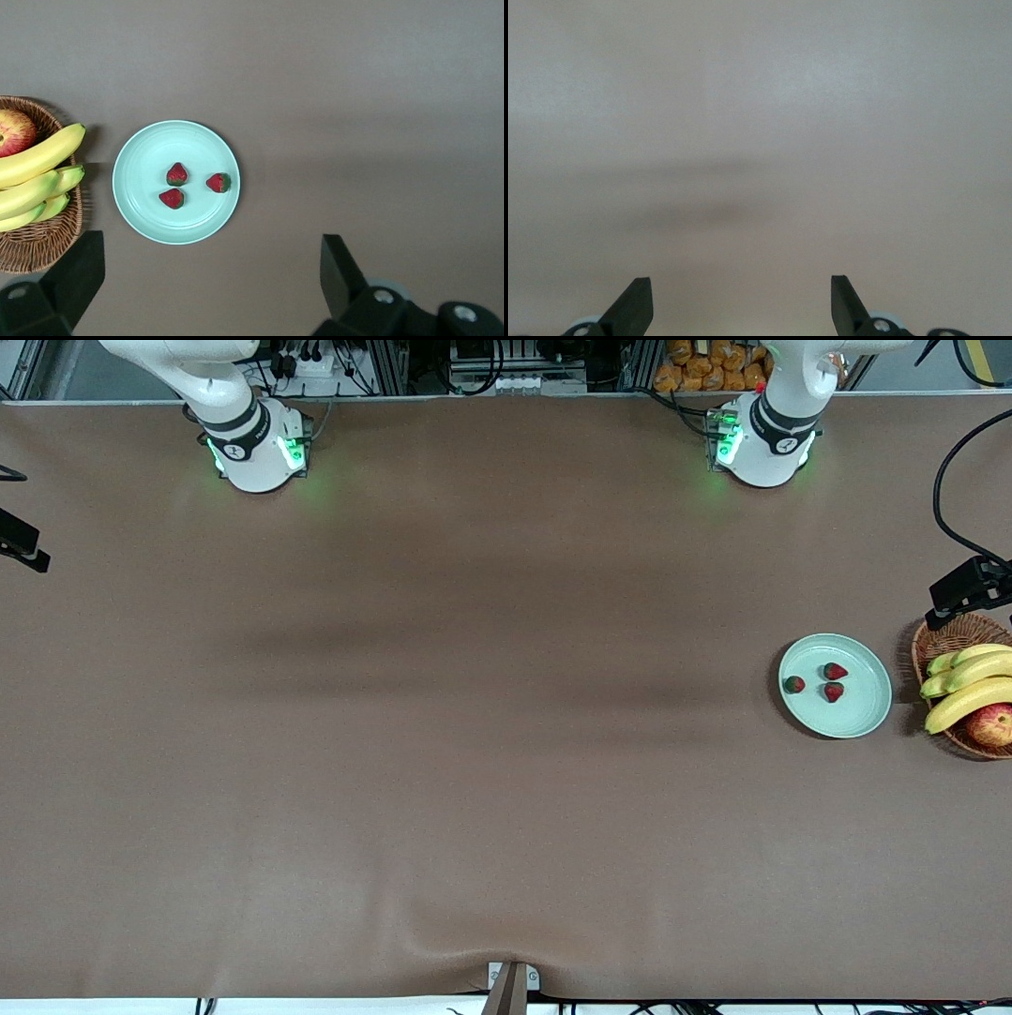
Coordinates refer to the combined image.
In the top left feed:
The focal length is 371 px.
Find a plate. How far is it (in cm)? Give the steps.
Position in the image: (142, 159)
Endpoints: (111, 182), (240, 182)
Size in the image = 240 - 111 = 129 px
Real size ~ 20.0 cm
Depth = focal length * real size / size in the image = 371 * 20.0 / 129 = 57.5 cm
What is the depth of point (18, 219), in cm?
50.9
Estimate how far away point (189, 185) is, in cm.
59.4
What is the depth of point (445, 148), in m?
0.604
